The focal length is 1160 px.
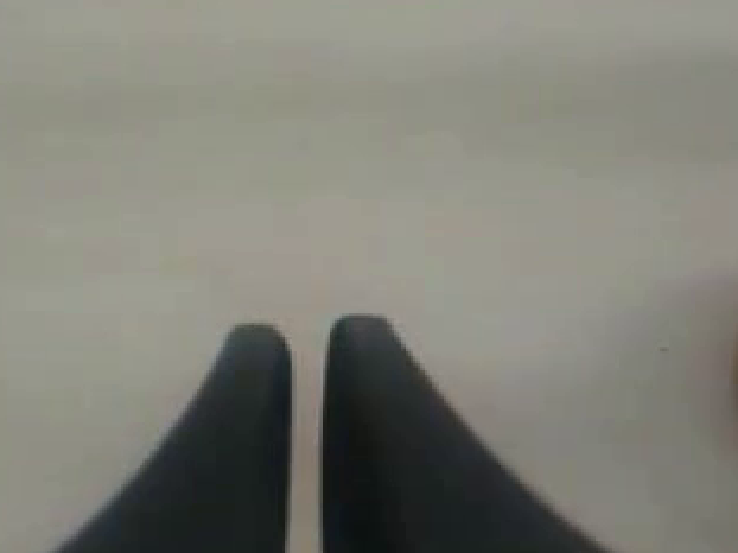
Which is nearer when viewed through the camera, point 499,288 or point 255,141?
point 499,288

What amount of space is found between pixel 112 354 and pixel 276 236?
7.6 centimetres

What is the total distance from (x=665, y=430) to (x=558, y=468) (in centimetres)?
3.5

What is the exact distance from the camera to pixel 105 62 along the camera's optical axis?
1.678 ft

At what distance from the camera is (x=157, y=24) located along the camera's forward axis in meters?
0.538

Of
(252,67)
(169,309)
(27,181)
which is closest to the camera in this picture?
(169,309)

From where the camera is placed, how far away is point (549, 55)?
0.506 metres

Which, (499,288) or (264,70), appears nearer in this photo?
(499,288)

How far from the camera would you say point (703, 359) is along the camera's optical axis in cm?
36.4

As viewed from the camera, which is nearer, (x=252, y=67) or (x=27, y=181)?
(x=27, y=181)

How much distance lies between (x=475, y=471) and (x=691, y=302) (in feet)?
1.016

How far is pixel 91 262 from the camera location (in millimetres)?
404

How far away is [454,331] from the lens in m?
0.374

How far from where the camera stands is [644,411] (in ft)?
1.142

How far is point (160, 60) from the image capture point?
51.2cm

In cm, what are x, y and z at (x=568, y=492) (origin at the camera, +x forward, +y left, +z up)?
(32.6, -5.3, -5.7)

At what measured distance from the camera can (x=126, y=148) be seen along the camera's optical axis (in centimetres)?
45.7

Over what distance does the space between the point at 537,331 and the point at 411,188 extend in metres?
0.085

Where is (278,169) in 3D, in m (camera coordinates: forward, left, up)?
(0.444, 0.034, 0.041)

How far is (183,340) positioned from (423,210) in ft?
0.339

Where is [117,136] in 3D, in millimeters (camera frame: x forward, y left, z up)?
(464, 102, 56)

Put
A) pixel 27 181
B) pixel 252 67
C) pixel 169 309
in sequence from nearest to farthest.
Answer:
pixel 169 309 → pixel 27 181 → pixel 252 67

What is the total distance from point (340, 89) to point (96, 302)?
15.5cm
